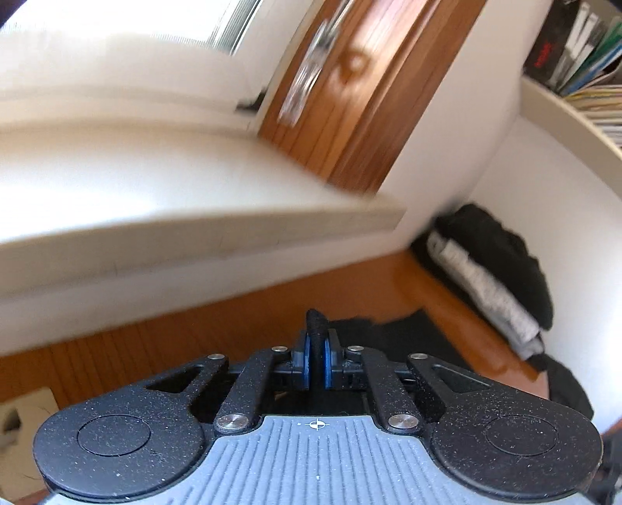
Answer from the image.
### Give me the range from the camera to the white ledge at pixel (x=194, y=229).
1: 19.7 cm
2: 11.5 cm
2

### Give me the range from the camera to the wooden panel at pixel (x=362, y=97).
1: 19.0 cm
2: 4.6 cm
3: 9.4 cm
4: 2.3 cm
1

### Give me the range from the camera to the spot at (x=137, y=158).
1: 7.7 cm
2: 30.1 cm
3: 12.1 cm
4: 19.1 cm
3

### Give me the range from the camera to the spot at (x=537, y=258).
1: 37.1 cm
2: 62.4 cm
2

